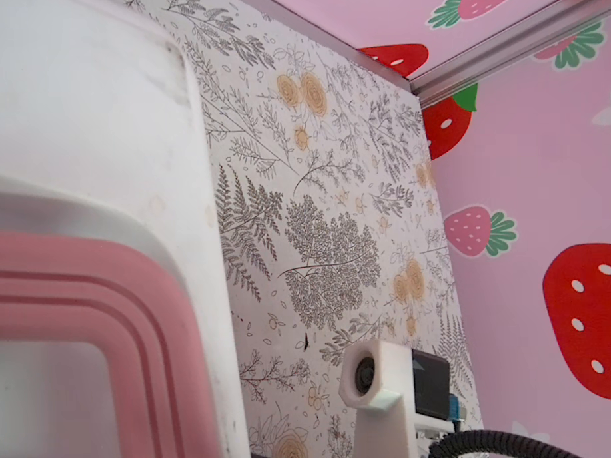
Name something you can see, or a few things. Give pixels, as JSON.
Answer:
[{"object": "pink handle", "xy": [155, 377]}]

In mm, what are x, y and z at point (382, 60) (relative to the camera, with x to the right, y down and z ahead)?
(92, -195, 628)

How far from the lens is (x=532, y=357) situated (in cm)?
61.8

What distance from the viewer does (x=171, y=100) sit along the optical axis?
12.6cm

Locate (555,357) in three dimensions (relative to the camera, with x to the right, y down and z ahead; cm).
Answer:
(31.3, 15.9, 60.4)

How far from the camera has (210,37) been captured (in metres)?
0.34

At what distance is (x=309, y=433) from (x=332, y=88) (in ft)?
1.01

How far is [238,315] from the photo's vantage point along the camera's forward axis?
0.29m

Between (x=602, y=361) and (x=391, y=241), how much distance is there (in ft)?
1.01

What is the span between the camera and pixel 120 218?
0.335 ft

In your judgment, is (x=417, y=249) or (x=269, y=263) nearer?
(x=269, y=263)

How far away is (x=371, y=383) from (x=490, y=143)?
1.730 feet

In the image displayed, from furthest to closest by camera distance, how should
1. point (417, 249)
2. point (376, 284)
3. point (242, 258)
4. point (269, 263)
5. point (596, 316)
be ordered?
point (596, 316) > point (417, 249) > point (376, 284) > point (269, 263) > point (242, 258)

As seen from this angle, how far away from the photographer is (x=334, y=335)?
375 millimetres

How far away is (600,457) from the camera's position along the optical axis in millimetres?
569

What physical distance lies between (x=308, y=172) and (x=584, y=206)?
0.39m

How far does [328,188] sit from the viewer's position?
42.3 cm

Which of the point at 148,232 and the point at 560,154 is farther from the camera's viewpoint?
the point at 560,154
